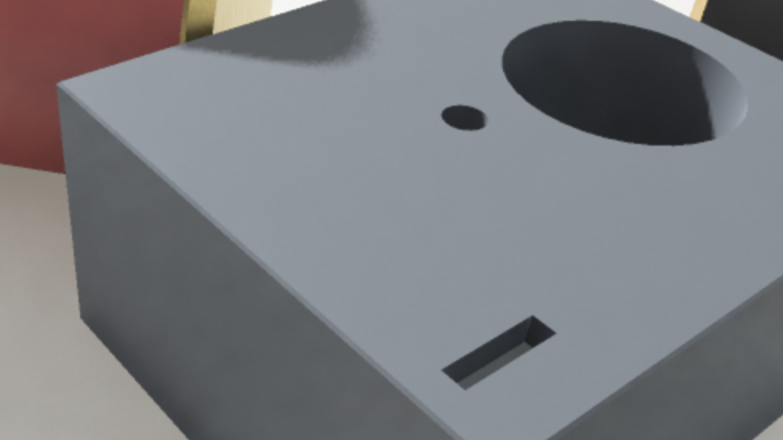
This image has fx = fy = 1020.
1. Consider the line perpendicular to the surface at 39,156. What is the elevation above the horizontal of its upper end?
~31°
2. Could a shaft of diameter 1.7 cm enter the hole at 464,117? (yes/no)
no
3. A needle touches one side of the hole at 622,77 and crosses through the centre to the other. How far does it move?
~4.2 cm
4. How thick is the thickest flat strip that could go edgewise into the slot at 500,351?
~0.4 cm
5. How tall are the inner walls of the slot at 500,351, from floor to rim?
~0.5 cm
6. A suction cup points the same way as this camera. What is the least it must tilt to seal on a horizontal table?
~53°
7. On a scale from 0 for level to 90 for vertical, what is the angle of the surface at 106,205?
~90°
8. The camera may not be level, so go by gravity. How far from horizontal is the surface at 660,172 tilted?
~0°
